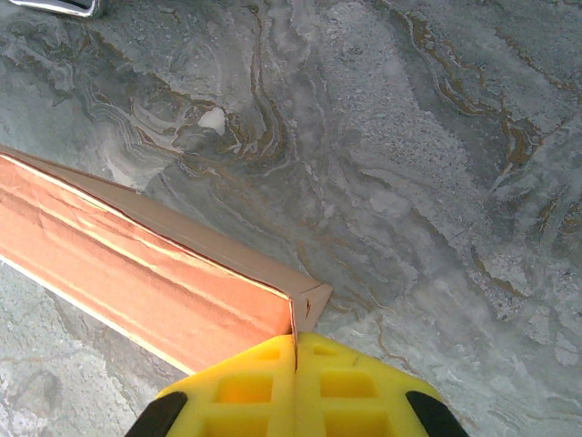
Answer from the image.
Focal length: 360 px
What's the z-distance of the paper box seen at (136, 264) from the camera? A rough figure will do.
13 cm

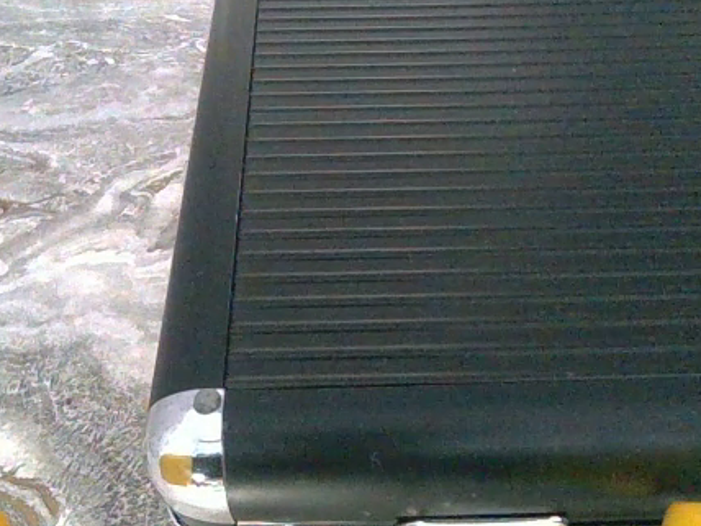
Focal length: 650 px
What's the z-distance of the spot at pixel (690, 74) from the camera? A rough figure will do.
14 cm

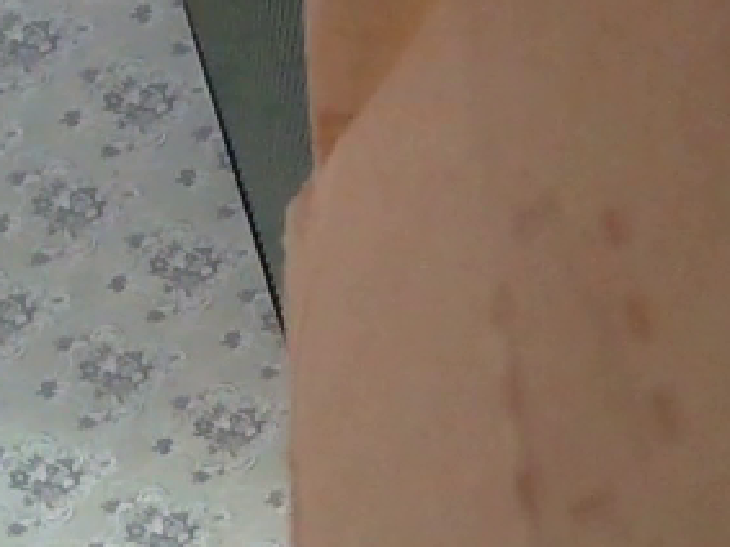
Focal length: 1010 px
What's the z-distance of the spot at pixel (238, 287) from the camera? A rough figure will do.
71 cm

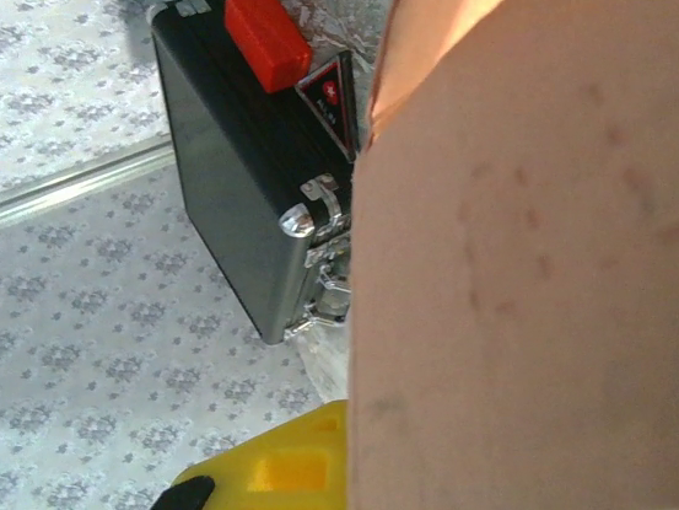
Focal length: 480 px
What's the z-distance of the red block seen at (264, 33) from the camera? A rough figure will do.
30 cm

